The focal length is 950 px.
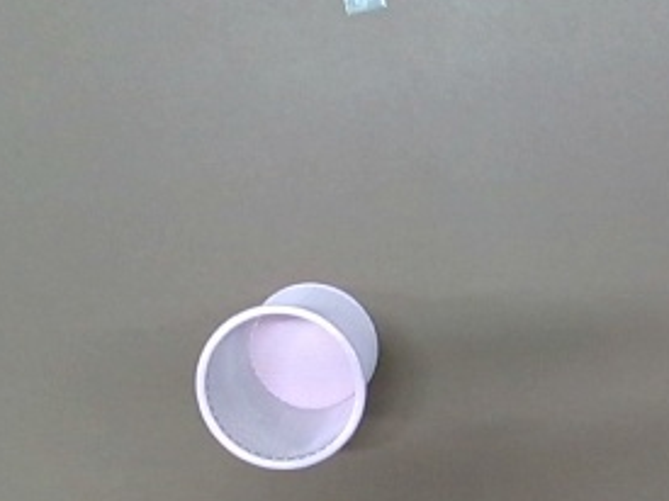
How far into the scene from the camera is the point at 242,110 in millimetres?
588

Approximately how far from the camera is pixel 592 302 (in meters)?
0.57

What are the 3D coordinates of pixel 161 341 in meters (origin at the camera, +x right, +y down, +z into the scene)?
(-0.108, 0.058, 0.617)

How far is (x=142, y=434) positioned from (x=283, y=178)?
0.627ft

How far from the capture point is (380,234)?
1.917 feet

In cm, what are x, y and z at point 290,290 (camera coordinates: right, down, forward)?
(-2.6, 2.5, 59.0)

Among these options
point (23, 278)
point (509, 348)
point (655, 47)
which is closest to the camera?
point (655, 47)

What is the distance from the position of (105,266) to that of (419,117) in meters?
0.22

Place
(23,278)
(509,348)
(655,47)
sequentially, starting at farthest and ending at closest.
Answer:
(23,278), (509,348), (655,47)

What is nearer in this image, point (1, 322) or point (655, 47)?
point (655, 47)

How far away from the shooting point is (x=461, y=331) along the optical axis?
585mm

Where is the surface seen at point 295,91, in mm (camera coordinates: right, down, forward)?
(-22, -96, 581)

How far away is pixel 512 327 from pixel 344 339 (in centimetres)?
13.0

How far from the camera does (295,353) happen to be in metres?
0.60

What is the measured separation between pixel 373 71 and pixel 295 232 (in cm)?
10.9

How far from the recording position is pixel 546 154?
0.56 m

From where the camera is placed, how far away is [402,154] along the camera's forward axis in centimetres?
57.6

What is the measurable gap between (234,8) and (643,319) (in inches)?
12.31

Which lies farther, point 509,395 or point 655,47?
point 509,395

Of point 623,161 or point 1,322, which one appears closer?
point 623,161

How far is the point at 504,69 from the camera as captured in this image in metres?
0.56

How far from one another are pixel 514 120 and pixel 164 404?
287 mm

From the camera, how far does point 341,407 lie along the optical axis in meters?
0.56
